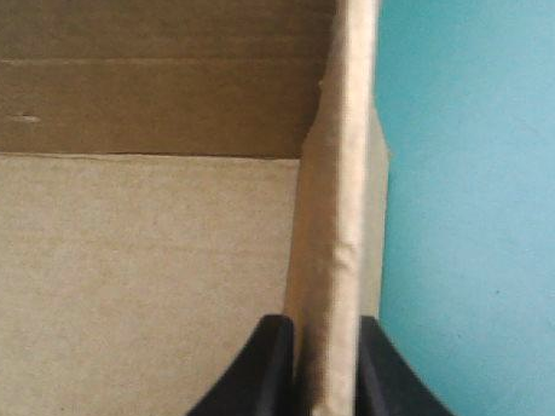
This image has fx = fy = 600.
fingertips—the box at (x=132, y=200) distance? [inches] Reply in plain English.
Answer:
roughly 4.2 in
